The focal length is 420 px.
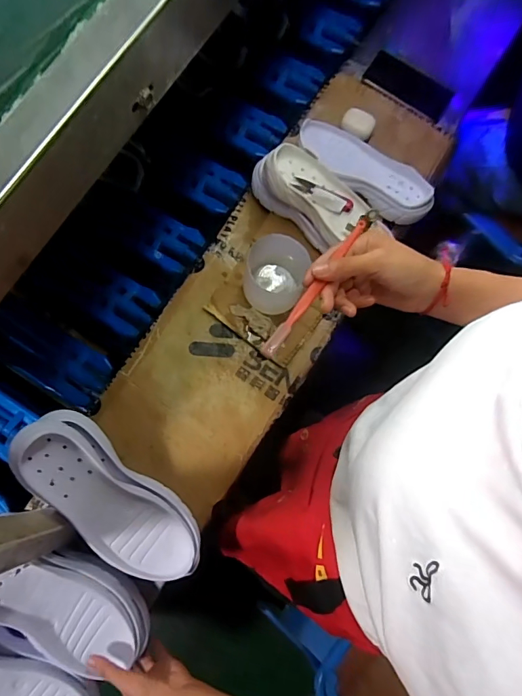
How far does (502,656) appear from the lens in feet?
0.561

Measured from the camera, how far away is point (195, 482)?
60.9 centimetres

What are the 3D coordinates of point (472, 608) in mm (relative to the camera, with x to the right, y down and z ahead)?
(94, 118, 187)

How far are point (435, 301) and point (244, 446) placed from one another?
340 millimetres

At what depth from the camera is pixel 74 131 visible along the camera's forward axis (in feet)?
1.179

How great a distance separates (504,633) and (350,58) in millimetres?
988

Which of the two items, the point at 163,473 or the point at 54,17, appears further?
the point at 163,473

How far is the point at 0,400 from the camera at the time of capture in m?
0.657

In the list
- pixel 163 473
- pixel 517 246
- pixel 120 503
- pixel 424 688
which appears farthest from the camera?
pixel 517 246

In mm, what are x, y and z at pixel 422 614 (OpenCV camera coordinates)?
(79, 134, 204)

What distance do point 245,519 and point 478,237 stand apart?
0.882 meters

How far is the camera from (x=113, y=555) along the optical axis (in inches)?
19.47

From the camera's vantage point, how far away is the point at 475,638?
0.181m

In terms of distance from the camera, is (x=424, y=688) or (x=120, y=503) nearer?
(x=424, y=688)

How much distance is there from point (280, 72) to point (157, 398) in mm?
689

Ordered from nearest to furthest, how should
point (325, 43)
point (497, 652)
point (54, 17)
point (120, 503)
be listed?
point (497, 652) → point (54, 17) → point (120, 503) → point (325, 43)

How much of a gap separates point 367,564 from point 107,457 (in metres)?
0.382

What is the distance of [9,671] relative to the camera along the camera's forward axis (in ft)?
1.403

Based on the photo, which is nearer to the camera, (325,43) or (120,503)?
(120,503)

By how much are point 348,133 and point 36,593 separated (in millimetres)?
855

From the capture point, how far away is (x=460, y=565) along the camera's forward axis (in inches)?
7.88

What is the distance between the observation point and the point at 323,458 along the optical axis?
48.0cm

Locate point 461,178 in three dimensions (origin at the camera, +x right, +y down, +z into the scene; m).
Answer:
(0.421, -0.352, 1.024)
